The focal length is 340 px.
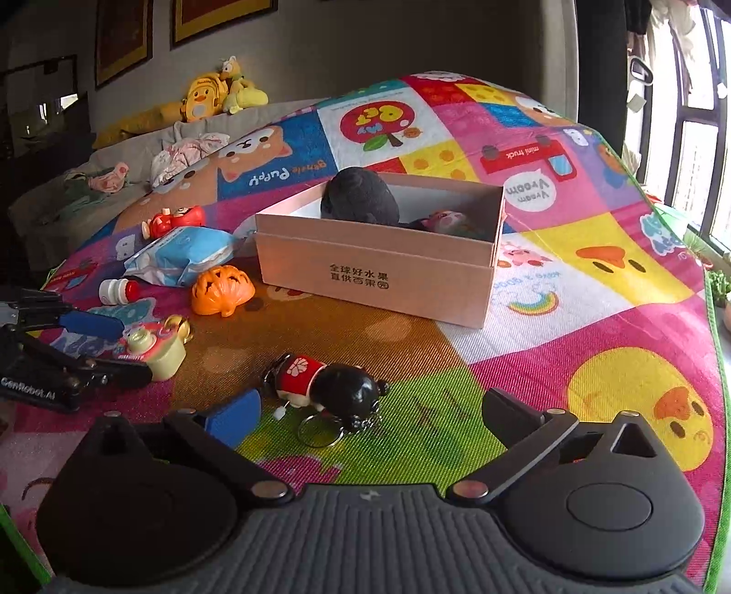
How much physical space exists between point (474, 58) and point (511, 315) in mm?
1285

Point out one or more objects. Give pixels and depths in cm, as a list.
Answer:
- pink box (379, 283): 25.8 cm
- dark plush (359, 197): 33.5 cm
- small white bottle (117, 290): 27.3 cm
- black-headed doll keychain (329, 389): 16.7 cm
- play mat (571, 329): 23.7 cm
- orange pumpkin toy (223, 290): 26.6 cm

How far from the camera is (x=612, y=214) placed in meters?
0.429

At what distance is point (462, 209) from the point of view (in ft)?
1.266

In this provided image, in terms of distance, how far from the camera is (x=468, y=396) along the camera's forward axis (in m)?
0.193

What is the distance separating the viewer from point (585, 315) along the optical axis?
9.80 inches

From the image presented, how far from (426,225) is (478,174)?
184mm

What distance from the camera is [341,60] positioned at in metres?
1.153

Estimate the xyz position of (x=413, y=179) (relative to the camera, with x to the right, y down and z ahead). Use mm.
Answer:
(53, -159, 396)

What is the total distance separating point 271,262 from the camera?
0.955 ft

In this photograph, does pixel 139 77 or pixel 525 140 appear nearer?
pixel 525 140

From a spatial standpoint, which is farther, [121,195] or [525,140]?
[121,195]

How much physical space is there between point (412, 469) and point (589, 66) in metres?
1.200

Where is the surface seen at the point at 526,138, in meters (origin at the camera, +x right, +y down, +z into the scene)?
(0.259, -0.283, 0.473)

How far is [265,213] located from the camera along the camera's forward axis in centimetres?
28.2

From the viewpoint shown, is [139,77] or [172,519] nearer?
[172,519]

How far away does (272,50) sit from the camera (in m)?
1.186

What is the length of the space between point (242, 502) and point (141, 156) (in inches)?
78.64
